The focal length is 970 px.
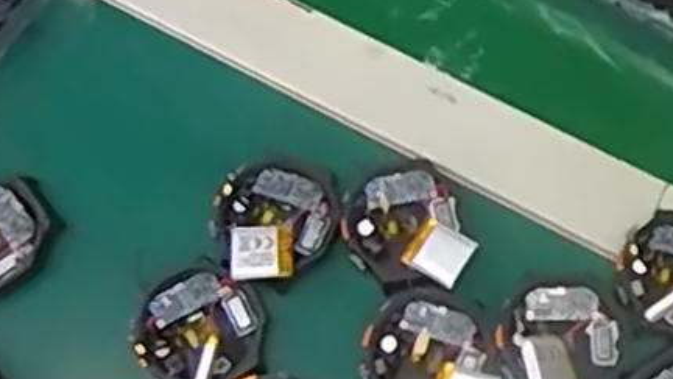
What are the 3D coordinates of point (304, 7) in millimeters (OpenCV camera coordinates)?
(-14, -81, 443)

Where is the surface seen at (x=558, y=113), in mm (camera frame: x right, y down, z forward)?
(97, -34, 419)

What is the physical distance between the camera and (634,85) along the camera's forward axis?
16.63 inches

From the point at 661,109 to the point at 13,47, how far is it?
28.2 cm

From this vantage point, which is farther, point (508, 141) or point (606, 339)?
point (508, 141)

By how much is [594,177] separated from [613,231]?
0.079ft

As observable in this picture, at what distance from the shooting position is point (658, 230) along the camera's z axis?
14.80 inches

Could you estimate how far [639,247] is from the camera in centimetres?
37.2

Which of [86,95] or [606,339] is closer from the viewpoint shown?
[606,339]

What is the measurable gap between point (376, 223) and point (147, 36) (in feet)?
0.45

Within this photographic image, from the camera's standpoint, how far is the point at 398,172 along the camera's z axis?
397 mm

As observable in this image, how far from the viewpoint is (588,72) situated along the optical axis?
0.43 metres

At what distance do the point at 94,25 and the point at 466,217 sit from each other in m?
0.19

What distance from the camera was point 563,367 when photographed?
35.5 cm

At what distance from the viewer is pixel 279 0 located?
0.44 meters

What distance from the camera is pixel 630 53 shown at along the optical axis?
1.407 ft

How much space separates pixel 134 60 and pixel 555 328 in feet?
0.70

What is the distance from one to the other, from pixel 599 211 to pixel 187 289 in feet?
0.54

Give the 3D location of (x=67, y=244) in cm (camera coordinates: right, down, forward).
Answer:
(-10.9, 2.3, 41.3)

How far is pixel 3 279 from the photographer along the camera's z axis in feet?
1.30
